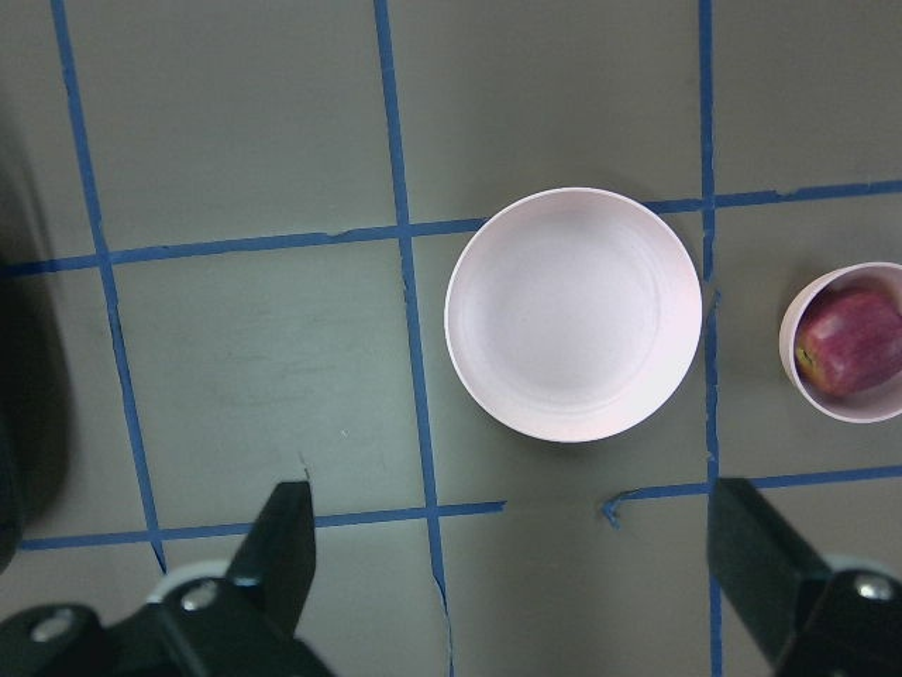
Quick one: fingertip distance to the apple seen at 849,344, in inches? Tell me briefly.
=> Close to 16.1 inches.
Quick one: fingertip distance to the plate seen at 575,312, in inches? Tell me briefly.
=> Close to 14.8 inches.
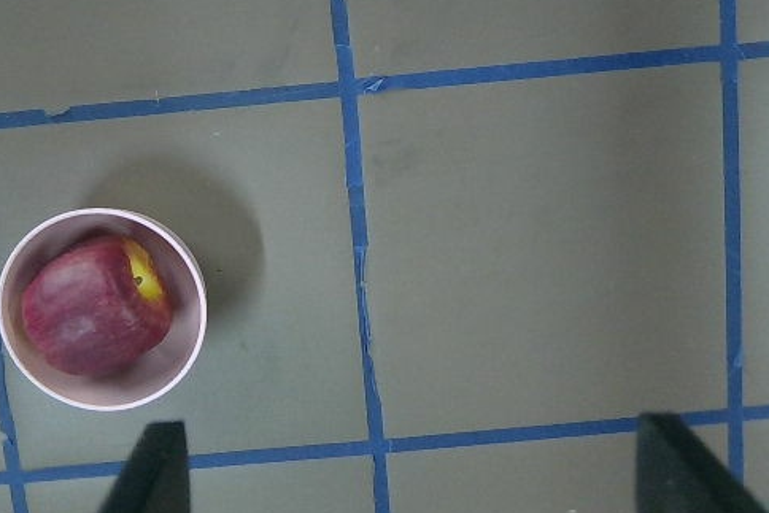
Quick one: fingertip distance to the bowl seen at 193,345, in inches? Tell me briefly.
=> Close to 11.9 inches.
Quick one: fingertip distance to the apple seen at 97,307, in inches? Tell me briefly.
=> Close to 11.4 inches.
